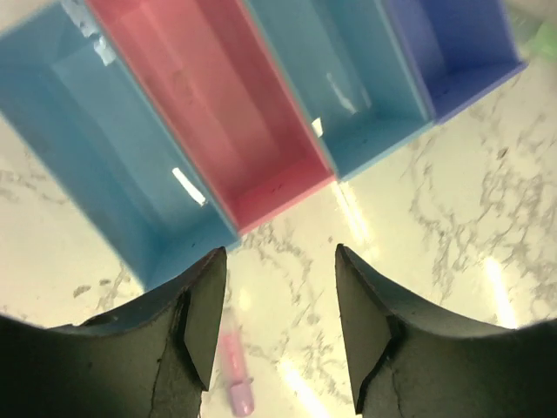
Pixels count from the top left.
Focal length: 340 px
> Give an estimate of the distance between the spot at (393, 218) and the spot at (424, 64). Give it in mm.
~137 mm
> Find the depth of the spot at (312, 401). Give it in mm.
~372 mm
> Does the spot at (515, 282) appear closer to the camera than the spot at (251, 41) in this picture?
no
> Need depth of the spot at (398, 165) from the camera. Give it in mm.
~313 mm
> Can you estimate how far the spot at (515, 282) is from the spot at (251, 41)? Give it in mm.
~371 mm
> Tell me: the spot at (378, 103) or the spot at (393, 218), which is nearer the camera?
the spot at (378, 103)
